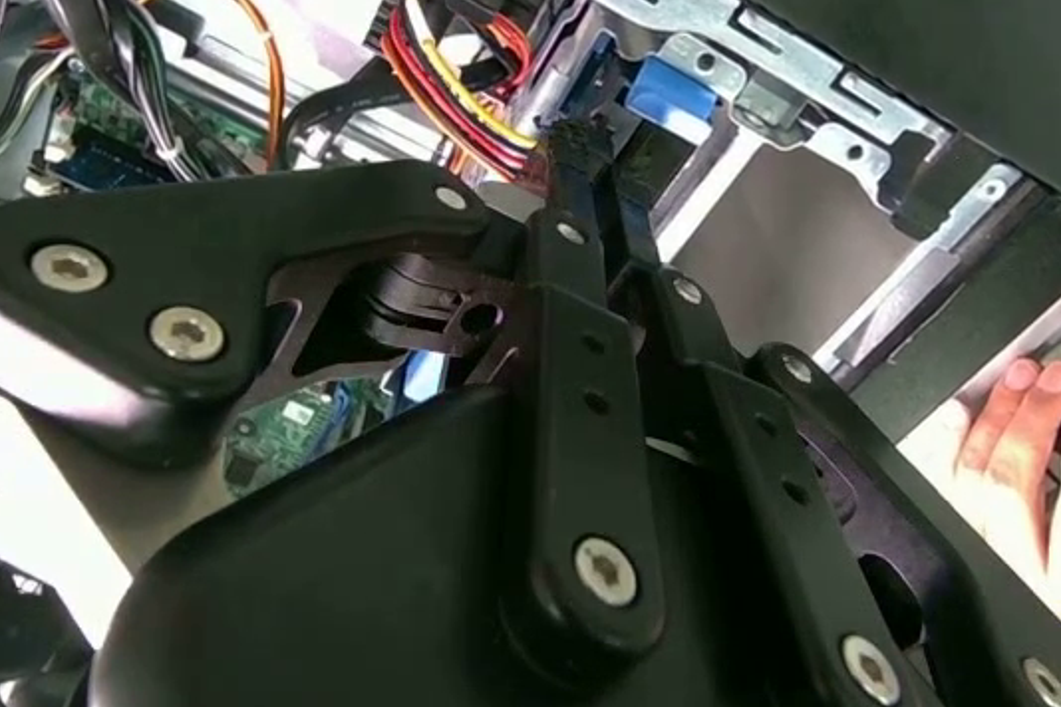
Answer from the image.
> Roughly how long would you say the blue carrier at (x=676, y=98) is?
1.7 centimetres.
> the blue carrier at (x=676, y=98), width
1.1 centimetres.
